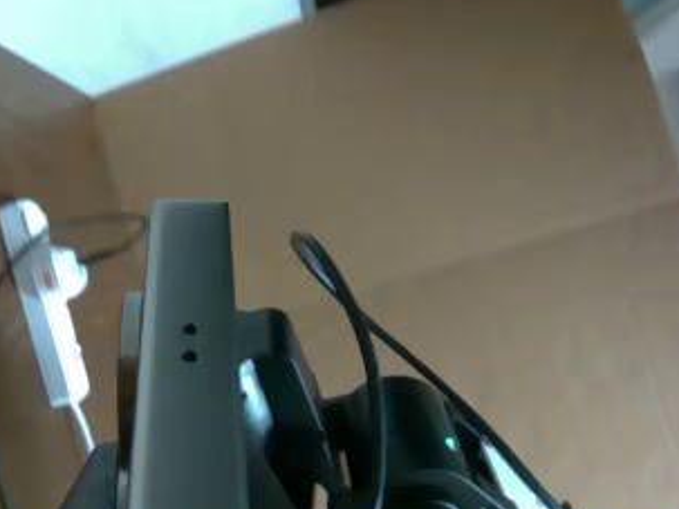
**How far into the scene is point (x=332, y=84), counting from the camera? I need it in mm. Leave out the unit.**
1053

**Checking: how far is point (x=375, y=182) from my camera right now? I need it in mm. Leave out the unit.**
1052

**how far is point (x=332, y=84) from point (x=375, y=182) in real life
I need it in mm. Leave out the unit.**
154

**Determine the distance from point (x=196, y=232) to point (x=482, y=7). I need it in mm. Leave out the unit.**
1005

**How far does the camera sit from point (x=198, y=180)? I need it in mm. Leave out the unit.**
1109

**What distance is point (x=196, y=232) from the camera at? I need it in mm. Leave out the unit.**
107

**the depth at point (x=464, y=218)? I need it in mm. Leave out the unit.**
1049

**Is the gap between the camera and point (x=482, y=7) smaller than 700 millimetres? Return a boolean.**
false

